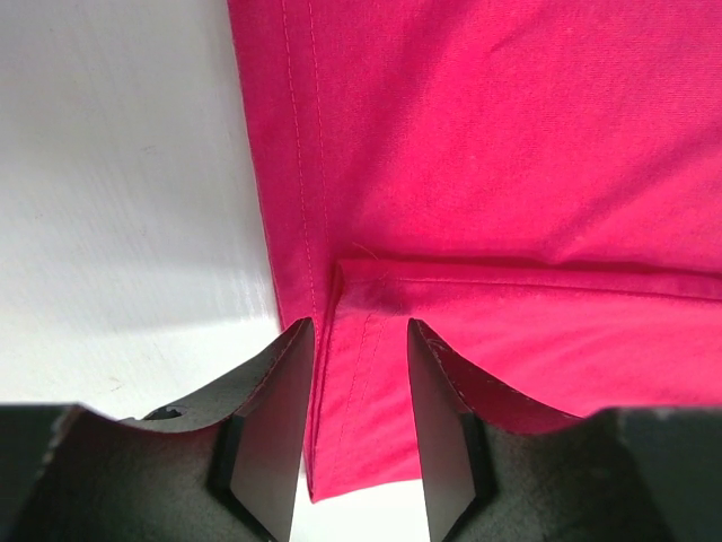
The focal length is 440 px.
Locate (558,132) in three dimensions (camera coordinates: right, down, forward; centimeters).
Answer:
(6.2, -4.6, 13.8)

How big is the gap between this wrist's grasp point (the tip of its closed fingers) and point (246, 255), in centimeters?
4.5

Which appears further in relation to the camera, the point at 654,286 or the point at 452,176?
the point at 654,286

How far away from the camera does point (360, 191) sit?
0.14 meters

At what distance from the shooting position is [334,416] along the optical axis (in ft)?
0.67

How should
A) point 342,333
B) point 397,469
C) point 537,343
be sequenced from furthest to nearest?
1. point 397,469
2. point 537,343
3. point 342,333

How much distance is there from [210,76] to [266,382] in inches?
3.11

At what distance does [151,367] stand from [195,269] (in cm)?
5.5

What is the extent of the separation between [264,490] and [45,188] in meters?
0.11

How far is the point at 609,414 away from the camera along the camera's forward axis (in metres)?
0.03

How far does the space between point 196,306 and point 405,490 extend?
0.604 feet

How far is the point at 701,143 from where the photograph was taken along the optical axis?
0.486 feet

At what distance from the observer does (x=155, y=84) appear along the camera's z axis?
112mm

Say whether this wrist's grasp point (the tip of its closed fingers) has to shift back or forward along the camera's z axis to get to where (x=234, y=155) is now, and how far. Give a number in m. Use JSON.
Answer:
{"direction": "back", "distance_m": 0.022}

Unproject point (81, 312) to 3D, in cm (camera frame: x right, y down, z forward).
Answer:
(-9.9, 1.2, 15.5)

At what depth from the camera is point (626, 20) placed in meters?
0.12

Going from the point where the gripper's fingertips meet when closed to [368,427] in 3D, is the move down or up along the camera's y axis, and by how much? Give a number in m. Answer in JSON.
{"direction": "down", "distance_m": 0.055}

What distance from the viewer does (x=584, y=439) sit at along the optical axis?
3.7cm

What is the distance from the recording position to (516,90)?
5.04 inches

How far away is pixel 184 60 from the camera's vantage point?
11.0 cm

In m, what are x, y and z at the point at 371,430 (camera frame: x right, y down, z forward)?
(0.004, 0.074, 0.216)

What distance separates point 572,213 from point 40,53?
0.16 metres

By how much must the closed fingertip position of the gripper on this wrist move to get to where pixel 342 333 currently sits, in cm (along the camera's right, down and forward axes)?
(-0.6, 0.4, 2.3)

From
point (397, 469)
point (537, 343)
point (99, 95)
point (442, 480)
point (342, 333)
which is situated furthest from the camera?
point (397, 469)

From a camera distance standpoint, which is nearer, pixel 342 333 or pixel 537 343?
pixel 342 333

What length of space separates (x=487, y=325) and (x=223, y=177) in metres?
0.12
